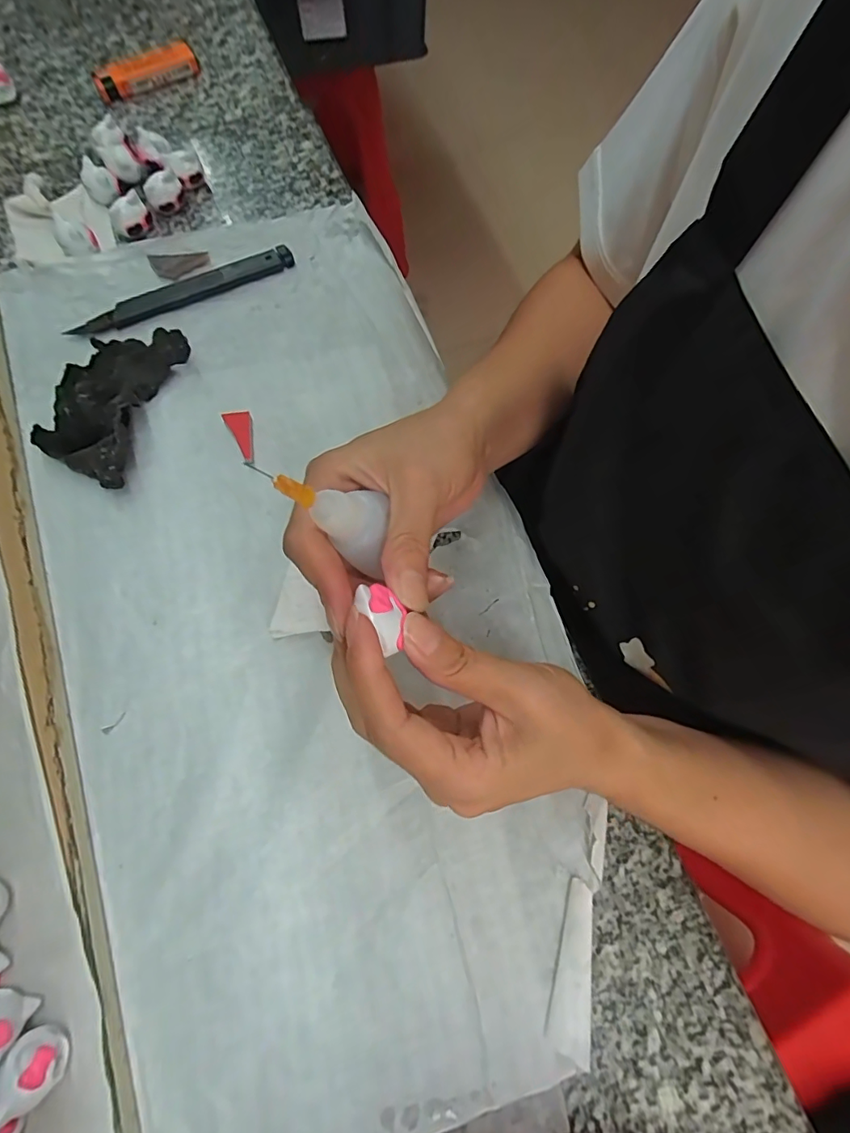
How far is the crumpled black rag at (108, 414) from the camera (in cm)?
30.1
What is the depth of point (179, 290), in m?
0.33
